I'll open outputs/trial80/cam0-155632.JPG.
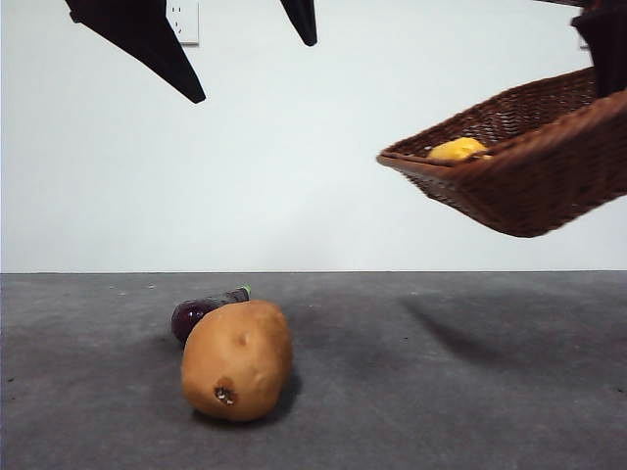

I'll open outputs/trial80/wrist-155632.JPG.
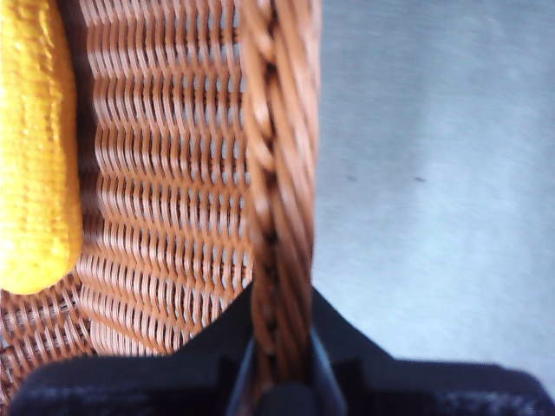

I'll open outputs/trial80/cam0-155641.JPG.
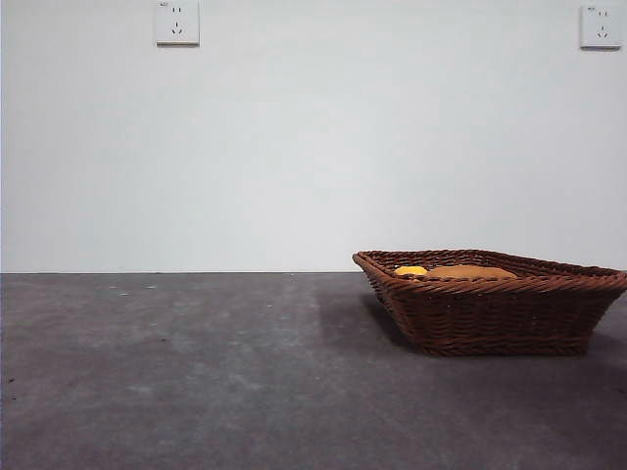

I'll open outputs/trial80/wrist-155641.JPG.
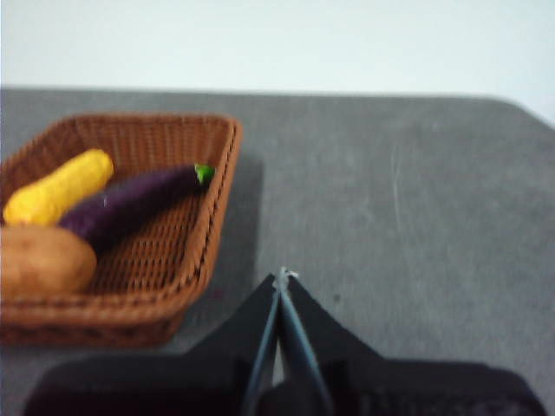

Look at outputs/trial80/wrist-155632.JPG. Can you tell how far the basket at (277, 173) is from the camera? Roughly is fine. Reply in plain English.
0.09 m or so.
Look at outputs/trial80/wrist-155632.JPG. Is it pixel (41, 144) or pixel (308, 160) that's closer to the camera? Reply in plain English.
The nearer one is pixel (308, 160).
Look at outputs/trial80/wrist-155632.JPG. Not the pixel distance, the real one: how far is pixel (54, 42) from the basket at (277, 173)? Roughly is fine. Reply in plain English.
It's about 0.17 m.
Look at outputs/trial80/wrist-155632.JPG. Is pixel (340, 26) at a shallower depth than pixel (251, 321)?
No
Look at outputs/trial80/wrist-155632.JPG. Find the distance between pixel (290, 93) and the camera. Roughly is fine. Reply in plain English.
I'd say 0.08 m.
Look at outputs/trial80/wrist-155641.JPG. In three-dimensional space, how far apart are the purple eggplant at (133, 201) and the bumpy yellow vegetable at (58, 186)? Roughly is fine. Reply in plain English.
Just about 0.06 m.
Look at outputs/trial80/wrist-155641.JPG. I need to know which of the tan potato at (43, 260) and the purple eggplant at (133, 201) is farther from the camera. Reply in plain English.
The purple eggplant is deeper.
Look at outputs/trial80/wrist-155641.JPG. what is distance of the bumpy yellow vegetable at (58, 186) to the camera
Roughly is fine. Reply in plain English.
About 0.31 m.
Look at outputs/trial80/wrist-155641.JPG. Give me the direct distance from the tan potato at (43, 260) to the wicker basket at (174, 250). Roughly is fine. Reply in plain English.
About 0.11 m.
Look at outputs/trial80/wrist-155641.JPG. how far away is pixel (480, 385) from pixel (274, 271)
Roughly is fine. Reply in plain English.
Around 0.26 m, point to point.
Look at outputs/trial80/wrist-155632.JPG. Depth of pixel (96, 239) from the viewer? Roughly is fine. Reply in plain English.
I'd say 0.20 m.
